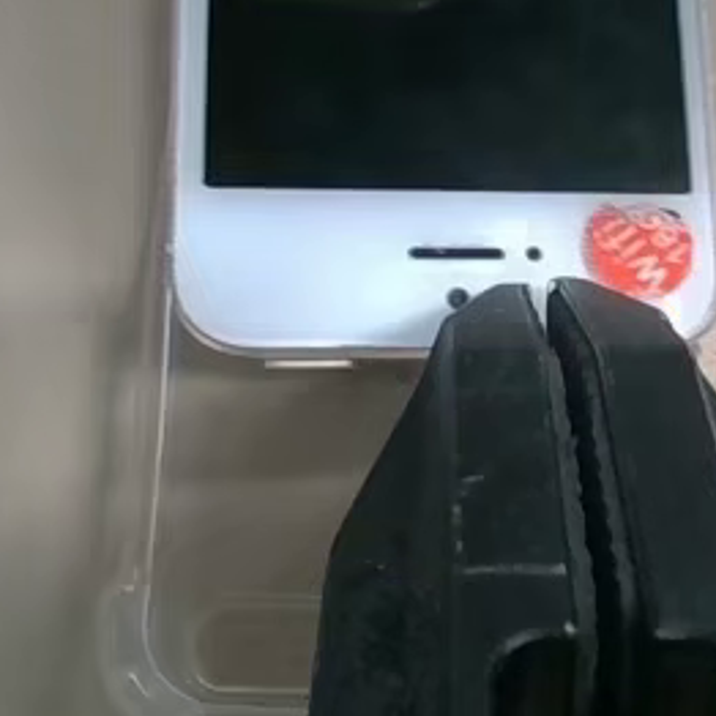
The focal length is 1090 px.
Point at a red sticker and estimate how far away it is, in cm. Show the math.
Position in the image: (640, 247)
Opposite edges: (582, 250), (694, 257)
Apparent size = √((694 - 582)² + (257 - 250)²) = 112 px
Real size ≈ 1.1 cm
Depth = focal length · real size / apparent size = 1090 · 1.1 / 112 = 10.7 cm
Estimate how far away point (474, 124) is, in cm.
11.1
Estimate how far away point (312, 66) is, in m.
0.111
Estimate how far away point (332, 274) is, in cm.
10.6
